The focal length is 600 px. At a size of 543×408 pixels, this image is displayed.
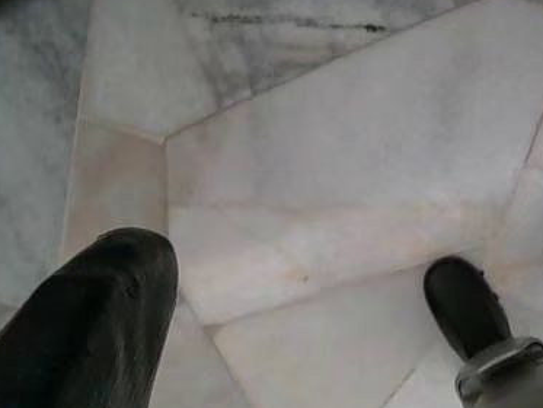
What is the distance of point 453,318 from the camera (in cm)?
59.1

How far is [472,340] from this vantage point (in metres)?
0.57

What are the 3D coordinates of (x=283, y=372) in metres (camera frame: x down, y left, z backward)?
(0.196, -0.014, -0.687)

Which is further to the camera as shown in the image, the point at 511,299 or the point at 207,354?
the point at 207,354

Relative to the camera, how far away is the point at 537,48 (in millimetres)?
601

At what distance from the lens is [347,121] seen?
655mm

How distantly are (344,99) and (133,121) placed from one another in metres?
0.25

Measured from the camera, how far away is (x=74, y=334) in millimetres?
69

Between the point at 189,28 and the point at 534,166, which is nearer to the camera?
the point at 534,166

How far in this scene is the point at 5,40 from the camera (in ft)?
2.45

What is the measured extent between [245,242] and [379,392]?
0.752 feet

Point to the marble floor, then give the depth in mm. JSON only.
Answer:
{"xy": [335, 146], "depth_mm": 659}

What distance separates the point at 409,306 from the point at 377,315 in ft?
0.12

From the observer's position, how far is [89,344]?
0.227 feet

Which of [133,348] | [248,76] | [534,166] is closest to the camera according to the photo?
[133,348]

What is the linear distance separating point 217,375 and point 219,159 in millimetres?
254

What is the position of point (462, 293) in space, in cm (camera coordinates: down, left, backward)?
(9.3, -19.6, -59.5)

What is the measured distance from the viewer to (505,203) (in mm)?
618
